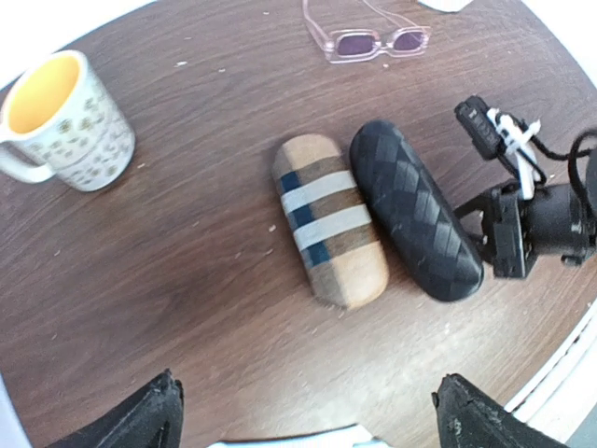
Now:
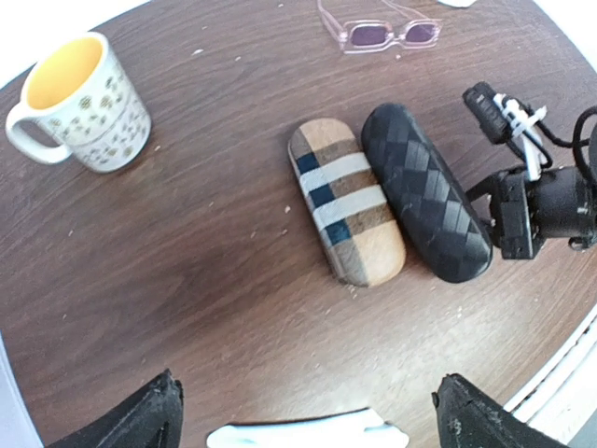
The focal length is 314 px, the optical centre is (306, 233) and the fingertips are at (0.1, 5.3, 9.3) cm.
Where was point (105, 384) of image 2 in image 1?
[97, 403]
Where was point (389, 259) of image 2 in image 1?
[370, 280]
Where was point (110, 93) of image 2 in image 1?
[90, 115]
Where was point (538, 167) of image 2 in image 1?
[532, 185]
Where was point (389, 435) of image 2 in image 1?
out of view
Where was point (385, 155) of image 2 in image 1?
[374, 174]
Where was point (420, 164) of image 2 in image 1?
[409, 185]
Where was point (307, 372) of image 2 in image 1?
[295, 391]
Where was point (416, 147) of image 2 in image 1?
[405, 168]
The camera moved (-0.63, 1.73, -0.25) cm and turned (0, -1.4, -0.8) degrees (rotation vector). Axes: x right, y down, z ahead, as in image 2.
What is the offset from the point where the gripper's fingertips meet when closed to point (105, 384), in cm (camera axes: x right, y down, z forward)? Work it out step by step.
Same point in image 1: (97, 403)
Lens distortion: too large to triangulate
Estimated depth ≈ 23.4 cm
Right of the camera ≈ -19.1 cm
Down from the camera ≈ 14.4 cm
Offset = (right, down, depth) - fingertips = (-19.1, 14.4, 23.4) - (0.1, 5.3, 9.3) = (-19.2, 9.1, 14.1) cm
Would the fingertips close on that exact spot? no
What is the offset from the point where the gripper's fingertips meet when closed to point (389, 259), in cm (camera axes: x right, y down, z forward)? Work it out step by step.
Same point in image 1: (370, 280)
Lens distortion: small
Without the rotation = (370, 280) rotated by (0, 1.4, 0.8) degrees = (377, 281)
Disparity in y = 281 - 259 = 22 px
Pixels from centre = 281 - 233 = 48 px
Depth = (focal length * move down - pixels from centre * move ahead) / disparity = (314 * 1.73 - 48 * (-0.25)) / 22 = (543.22 - (-12)) / 22 = 555.22 / 22 = 25.2 cm
Right of the camera = (x - centre x) * depth / focal length = (389 - 306) * 25.2 / 314 = 6.7 cm
Down from the camera = (y - centre y) * depth / focal length = (259 - 233) * 25.2 / 314 = 2.1 cm
Offset = (right, down, depth) - fingertips = (6.7, 2.1, 25.2) - (0.1, 5.3, 9.3) = (6.6, -3.2, 15.9) cm
Would the fingertips close on that exact spot? no
